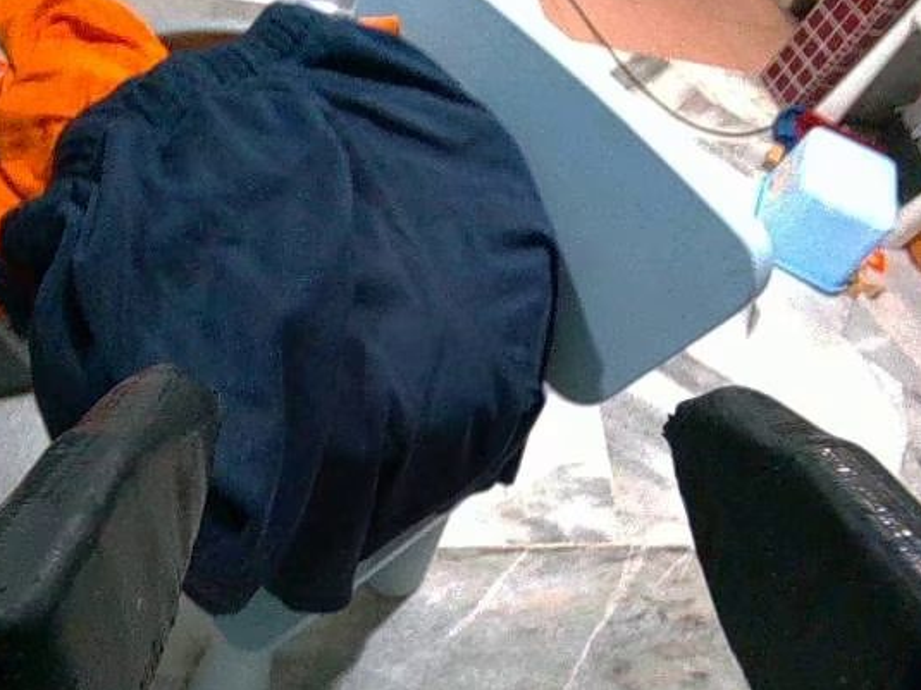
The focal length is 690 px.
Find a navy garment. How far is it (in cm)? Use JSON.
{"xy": [291, 217], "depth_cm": 33.3}
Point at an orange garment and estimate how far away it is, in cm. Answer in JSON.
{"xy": [73, 42], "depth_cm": 39.4}
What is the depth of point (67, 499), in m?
0.06
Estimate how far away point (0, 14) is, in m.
0.38
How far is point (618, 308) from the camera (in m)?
0.48
